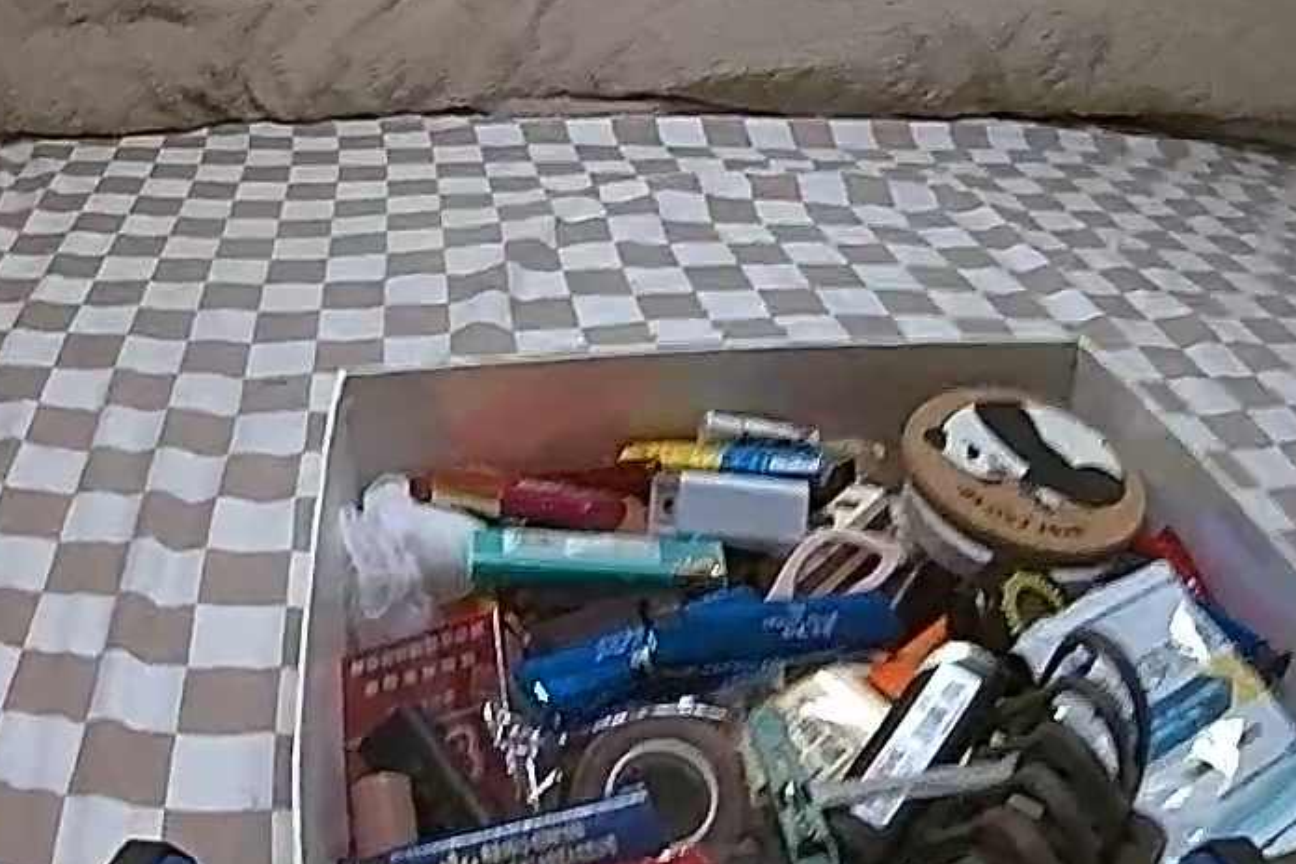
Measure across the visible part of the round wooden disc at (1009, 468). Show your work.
Physical size ~ 9.4 cm
Edge pixels: (911, 415), (1132, 535)
Size in pixels = sqrt((1132 - 911)**2 + (535 - 415)**2) = 251 px
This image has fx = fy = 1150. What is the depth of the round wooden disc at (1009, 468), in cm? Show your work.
Depth = focal length * physical size / size in pixels = 1150 * 9.4 / 251 = 43.1 cm
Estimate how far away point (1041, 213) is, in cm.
87.1
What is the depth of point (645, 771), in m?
0.292
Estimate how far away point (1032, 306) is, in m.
0.732
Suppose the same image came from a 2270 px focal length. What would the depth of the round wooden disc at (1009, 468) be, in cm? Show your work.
Depth = focal length * physical size / size in pixels = 2270 * 9.4 / 251 = 85.0 cm
